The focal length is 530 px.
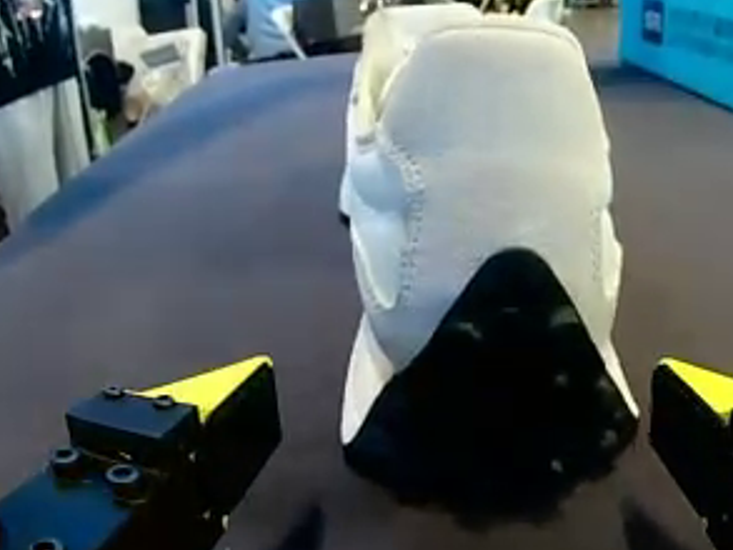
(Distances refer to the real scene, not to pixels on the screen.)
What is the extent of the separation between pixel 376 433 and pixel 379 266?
5.2 centimetres

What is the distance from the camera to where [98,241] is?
0.32 m

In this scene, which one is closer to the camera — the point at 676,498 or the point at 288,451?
the point at 676,498

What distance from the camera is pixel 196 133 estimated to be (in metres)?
0.51

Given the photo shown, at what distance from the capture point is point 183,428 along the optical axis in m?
0.09

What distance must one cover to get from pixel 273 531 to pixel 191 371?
0.278ft

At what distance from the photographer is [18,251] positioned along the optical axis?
0.32m

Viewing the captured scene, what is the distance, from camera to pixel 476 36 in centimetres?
9.4

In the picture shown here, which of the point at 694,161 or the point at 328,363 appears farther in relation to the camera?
the point at 694,161

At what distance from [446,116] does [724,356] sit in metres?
0.15

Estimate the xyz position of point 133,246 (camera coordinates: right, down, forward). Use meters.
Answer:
(-0.145, -0.012, 0.305)

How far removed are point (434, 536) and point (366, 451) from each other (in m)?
0.03

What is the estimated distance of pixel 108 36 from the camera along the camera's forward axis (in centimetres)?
309.4

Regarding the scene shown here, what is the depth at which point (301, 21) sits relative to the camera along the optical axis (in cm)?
252.0

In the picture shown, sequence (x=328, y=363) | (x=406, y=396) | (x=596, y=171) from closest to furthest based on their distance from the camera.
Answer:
(x=596, y=171) < (x=406, y=396) < (x=328, y=363)

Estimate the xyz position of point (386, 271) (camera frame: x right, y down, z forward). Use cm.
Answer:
(0.4, -0.1, 11.9)

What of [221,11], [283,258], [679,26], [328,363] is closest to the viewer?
[328,363]

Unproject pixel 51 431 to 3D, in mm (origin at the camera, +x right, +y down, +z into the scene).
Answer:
(-127, 67, 177)

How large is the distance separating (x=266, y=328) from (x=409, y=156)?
0.454ft

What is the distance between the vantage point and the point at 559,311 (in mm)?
103

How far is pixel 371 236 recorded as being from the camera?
0.12m

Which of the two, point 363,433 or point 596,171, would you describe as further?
point 363,433

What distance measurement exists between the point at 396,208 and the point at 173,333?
15.4 centimetres
